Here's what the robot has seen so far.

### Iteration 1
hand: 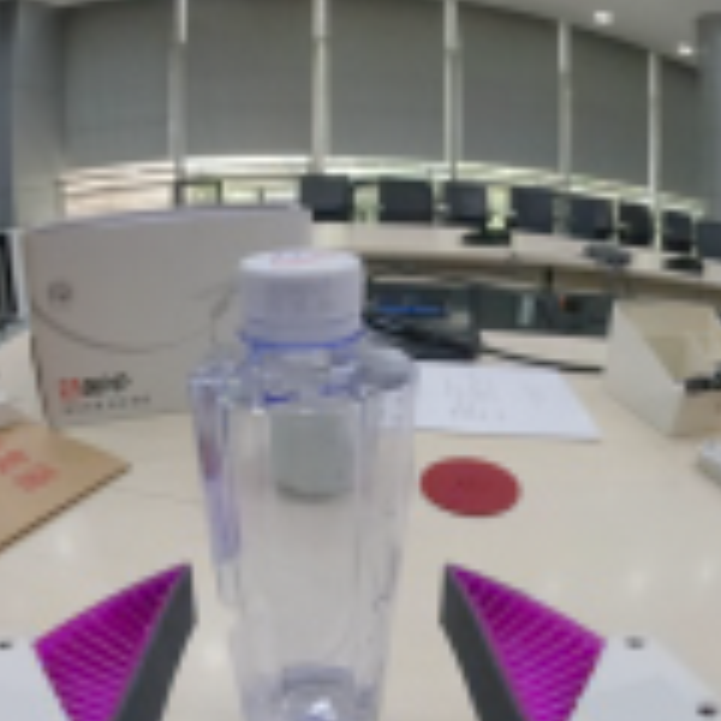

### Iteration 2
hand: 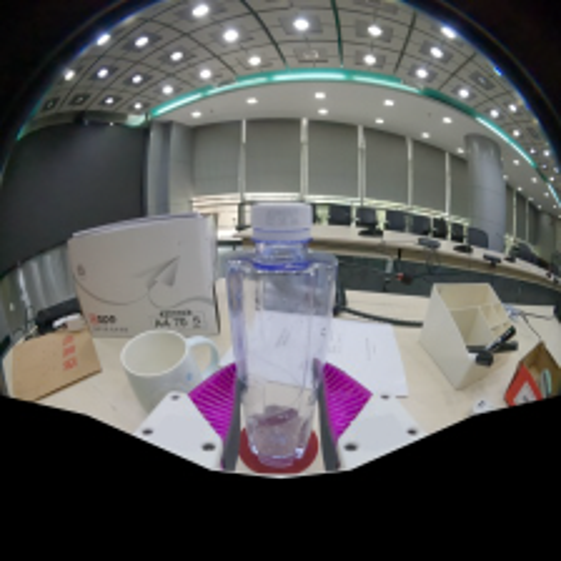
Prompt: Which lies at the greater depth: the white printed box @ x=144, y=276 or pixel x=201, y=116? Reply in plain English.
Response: Pixel x=201, y=116, it's more distant.

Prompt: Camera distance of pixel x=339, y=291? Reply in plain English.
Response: The depth is 0.51 metres.

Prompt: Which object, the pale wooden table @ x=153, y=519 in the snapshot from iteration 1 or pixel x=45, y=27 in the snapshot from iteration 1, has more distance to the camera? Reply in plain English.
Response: Looks like pixel x=45, y=27 in the snapshot from iteration 1.

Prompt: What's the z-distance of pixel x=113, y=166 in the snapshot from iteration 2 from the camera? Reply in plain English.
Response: Roughly 2.54 metres from the viewpoint.

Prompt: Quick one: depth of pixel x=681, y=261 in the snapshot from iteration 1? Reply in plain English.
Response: That's 1.98 metres.

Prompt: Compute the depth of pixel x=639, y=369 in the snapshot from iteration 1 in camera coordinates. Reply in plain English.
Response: I'd say 0.59 metres.

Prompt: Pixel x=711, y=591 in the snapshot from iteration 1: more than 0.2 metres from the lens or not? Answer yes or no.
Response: Yes

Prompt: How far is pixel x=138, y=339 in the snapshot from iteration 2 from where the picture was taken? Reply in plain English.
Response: Its depth is about 0.21 metres.

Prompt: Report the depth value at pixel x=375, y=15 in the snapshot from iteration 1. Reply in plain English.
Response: I'd estimate 4.52 metres.

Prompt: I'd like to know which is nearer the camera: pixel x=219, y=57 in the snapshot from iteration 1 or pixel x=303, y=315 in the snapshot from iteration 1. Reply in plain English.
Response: Pixel x=303, y=315 in the snapshot from iteration 1 is nearer.

